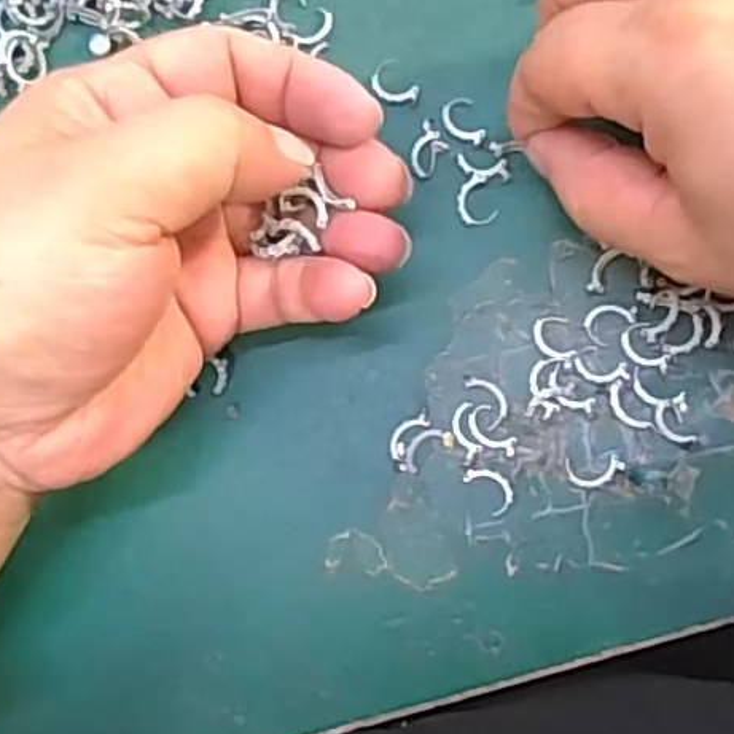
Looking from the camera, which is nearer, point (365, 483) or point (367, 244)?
point (367, 244)

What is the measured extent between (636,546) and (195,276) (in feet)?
0.418

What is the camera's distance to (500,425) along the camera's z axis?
22.9cm

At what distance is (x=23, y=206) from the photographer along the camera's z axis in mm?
158

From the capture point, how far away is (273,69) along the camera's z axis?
202mm

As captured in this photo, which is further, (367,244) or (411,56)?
(411,56)

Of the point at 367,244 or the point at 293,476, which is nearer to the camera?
the point at 367,244

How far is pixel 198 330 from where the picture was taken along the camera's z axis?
214mm

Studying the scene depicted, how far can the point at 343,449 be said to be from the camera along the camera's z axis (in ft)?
0.766

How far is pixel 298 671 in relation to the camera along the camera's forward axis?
0.744 feet

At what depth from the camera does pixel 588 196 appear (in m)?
0.209

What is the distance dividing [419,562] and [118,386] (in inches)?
3.47

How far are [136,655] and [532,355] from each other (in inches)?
4.99

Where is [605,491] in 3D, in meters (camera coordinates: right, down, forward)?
(0.061, 0.032, 0.226)

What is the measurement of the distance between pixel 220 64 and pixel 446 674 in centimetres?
15.5

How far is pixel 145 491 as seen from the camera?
237 millimetres

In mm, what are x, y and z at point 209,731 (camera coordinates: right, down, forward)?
(-39, 91, 226)

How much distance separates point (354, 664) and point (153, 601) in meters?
0.054

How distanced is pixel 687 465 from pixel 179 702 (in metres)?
0.141

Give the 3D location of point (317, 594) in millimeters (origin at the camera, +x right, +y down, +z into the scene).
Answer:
(-12, 58, 229)

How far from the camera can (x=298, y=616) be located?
0.749 ft
